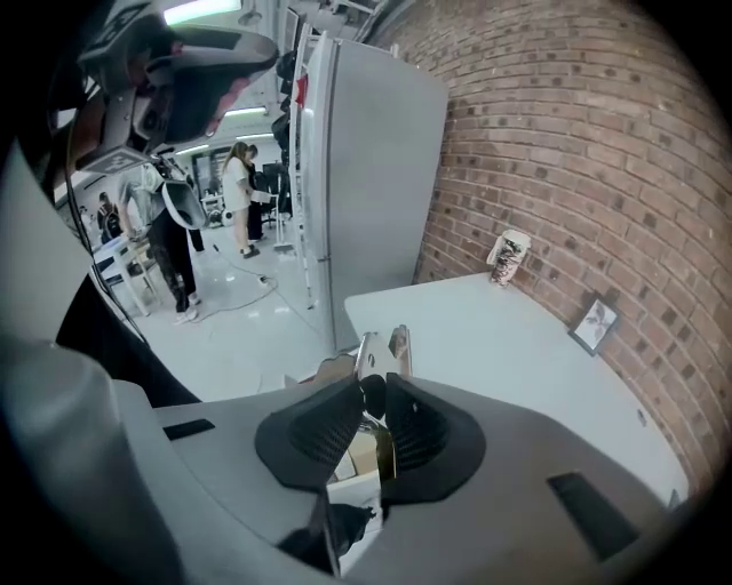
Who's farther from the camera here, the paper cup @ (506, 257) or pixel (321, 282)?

Pixel (321, 282)

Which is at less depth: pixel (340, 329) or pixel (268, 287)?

Pixel (340, 329)

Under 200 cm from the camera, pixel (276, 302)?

Yes

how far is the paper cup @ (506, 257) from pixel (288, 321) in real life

136.8 cm

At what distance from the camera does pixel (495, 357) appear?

28.4 cm

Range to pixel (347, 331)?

100.2 cm

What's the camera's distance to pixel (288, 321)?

123.8 cm

